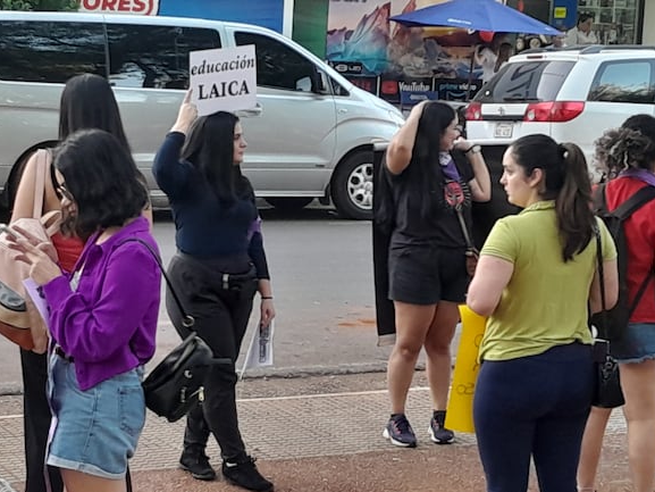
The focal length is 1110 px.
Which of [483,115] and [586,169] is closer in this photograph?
[586,169]

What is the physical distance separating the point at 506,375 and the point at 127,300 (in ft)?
4.40

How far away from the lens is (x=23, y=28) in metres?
11.4

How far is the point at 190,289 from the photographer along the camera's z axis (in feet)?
15.8

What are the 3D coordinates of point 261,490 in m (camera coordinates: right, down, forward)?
(-0.29, 1.07, 4.84)

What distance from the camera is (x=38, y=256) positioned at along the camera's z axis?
3090mm

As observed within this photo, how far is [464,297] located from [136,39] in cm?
741

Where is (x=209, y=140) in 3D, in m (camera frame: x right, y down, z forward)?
(-0.51, -0.46, 4.77)

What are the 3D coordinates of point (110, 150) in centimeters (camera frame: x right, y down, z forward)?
(-62, -27, 317)

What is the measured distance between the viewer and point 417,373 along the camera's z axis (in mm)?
7129

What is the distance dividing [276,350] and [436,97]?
13.7 metres

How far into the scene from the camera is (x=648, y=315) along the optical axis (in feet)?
14.7

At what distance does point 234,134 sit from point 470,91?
1629 cm

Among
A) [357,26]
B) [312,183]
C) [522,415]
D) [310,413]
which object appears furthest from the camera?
[357,26]

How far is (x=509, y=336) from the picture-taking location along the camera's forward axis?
3.72 meters

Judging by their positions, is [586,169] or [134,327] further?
[586,169]

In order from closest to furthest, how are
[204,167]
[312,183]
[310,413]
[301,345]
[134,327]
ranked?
1. [134,327]
2. [204,167]
3. [310,413]
4. [301,345]
5. [312,183]

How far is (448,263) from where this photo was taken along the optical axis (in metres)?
5.39

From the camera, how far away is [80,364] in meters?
3.13

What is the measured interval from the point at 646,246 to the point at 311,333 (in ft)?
13.0

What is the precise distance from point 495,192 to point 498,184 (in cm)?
10

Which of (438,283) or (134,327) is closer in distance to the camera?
(134,327)

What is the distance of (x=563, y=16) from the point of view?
72.2 feet
